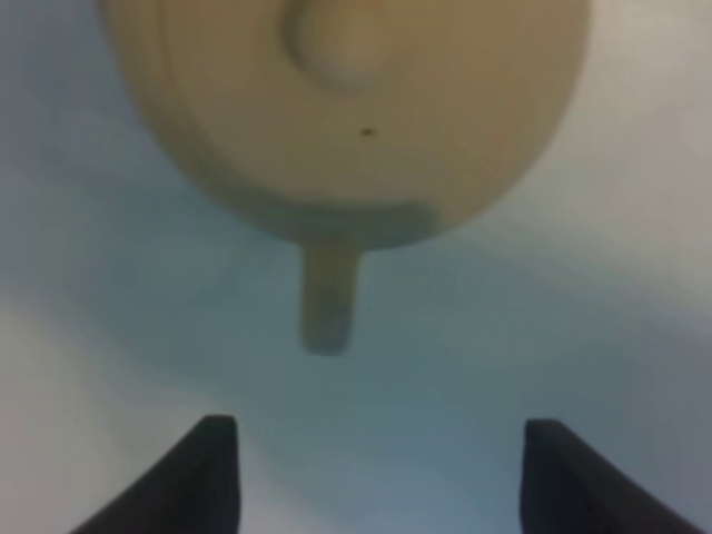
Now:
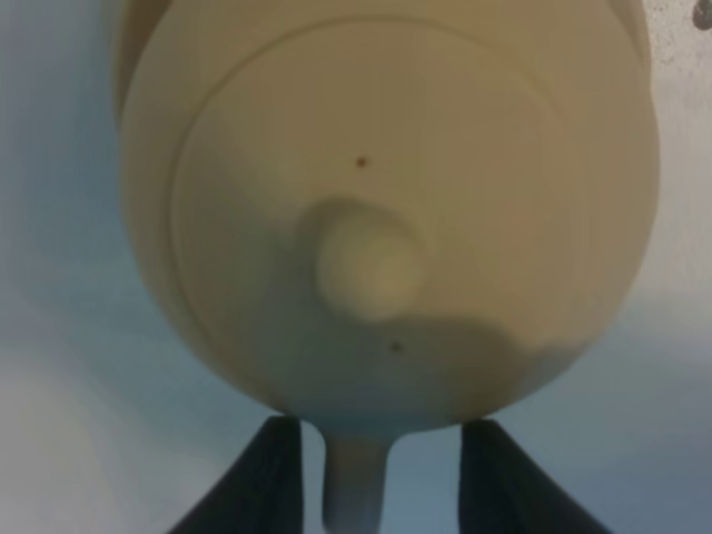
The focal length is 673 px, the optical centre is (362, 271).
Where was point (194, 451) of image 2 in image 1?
[146, 317]
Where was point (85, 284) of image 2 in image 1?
[41, 131]
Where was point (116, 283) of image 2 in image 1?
[72, 131]
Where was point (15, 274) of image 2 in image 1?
out of view
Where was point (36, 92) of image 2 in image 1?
out of view
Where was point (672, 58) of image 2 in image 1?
out of view
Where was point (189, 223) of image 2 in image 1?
out of view
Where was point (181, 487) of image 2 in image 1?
[133, 356]
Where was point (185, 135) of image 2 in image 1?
out of view
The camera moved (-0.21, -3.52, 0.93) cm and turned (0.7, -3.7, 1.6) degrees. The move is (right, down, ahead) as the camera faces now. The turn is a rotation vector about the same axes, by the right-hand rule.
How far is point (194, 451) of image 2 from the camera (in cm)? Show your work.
Same point in image 1: (146, 317)
Lens distortion: small
Without the rotation = (146, 317) rotated by (-0.7, 3.7, -1.6) degrees = (194, 330)
Disparity in y = 330 - 451 = -121 px
Pixels from centre = 330 - 271 = 59 px
Depth = (focal length · move down - pixels from centre · move ahead) / disparity = (673 · (-3.52) - 59 · 0.93) / (-121) = (-2368.96 - 54.87) / (-121) = -2423.83 / (-121) = 20.0 cm
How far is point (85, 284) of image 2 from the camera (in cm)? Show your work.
Same point in image 1: (41, 131)
Lens distortion: small
Without the rotation = (41, 131) rotated by (-0.7, 3.7, -1.6) degrees = (90, 151)
Disparity in y = 151 - 284 = -133 px
Pixels from centre = 151 - 271 = -120 px
Depth = (focal length · move down - pixels from centre · move ahead) / disparity = (673 · (-3.52) - (-120) · 0.93) / (-133) = (-2368.96 - (-111.6)) / (-133) = -2257.36 / (-133) = 17.0 cm
